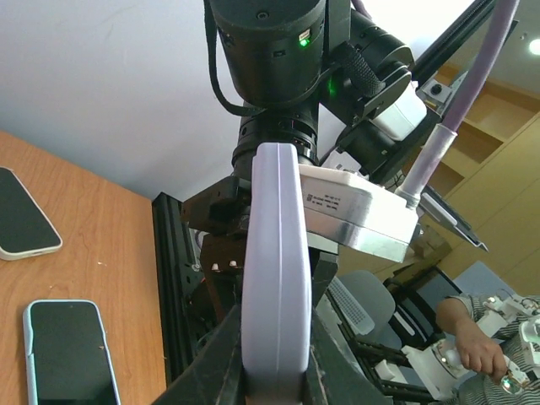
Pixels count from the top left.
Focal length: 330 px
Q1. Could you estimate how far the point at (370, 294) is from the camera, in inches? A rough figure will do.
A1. 58

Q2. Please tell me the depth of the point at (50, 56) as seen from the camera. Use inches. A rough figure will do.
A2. 21

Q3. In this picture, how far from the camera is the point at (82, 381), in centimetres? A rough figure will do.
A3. 32

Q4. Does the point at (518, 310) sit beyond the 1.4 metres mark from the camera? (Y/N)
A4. N

